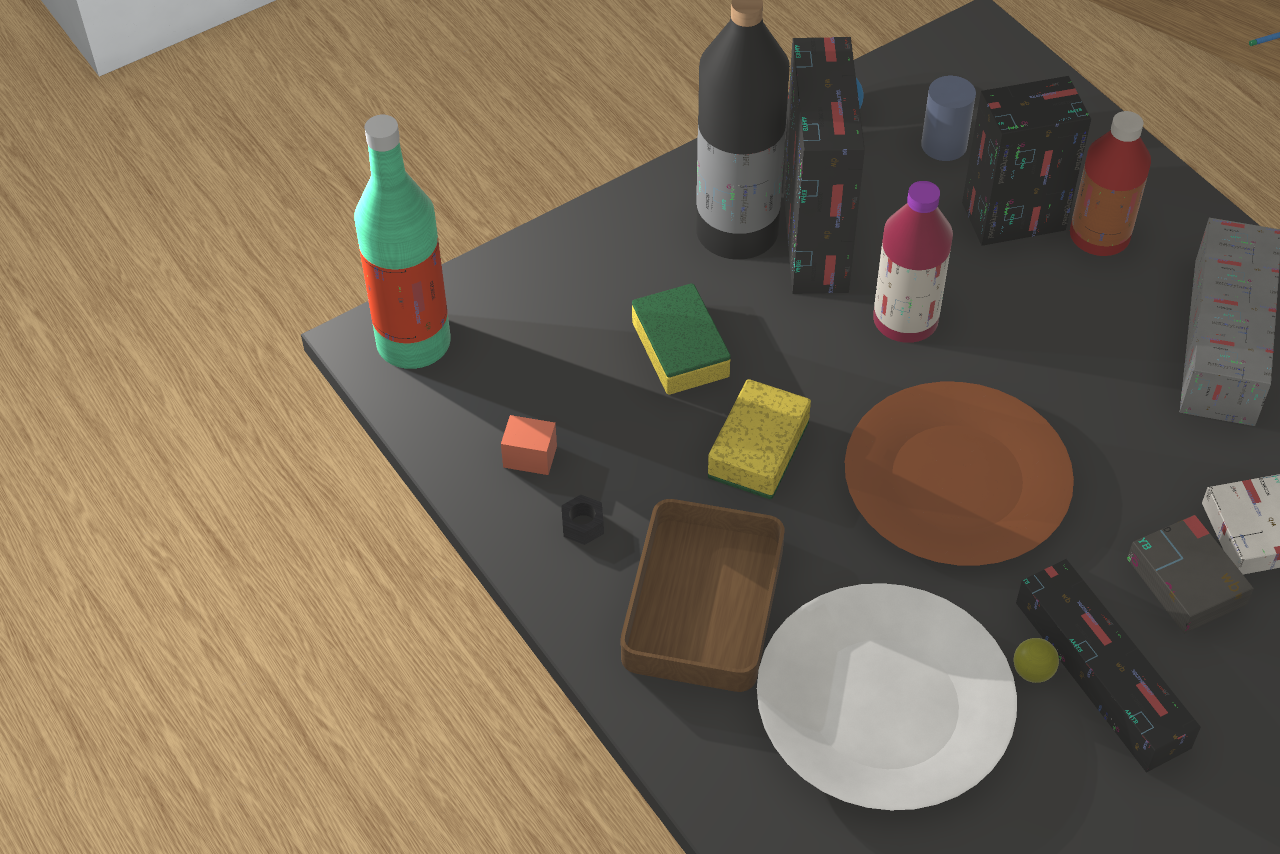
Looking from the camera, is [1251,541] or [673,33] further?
[673,33]

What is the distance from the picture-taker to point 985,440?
199.4cm

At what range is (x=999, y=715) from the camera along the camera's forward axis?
5.885 ft

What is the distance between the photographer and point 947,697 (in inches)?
71.69

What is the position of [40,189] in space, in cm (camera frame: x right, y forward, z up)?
(-93.3, 317.9, 37.0)

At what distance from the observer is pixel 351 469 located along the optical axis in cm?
284.7

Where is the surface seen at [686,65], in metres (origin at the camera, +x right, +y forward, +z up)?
(0.076, 3.338, 0.591)

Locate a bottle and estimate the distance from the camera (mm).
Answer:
[400,256], 1927 mm

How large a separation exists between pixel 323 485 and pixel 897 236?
1129 mm

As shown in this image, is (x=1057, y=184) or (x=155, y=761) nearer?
(x=1057, y=184)

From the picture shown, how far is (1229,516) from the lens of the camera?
6.262 ft

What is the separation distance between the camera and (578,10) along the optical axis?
3.421m

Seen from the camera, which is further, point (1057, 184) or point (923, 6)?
point (923, 6)

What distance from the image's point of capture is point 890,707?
1.815 meters

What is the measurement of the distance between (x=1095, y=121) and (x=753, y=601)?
74.5cm

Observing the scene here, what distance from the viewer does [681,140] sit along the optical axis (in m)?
3.233

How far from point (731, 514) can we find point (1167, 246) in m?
0.594

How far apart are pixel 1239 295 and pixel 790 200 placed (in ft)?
1.507

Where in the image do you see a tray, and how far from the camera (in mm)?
(703,595), 1889 mm
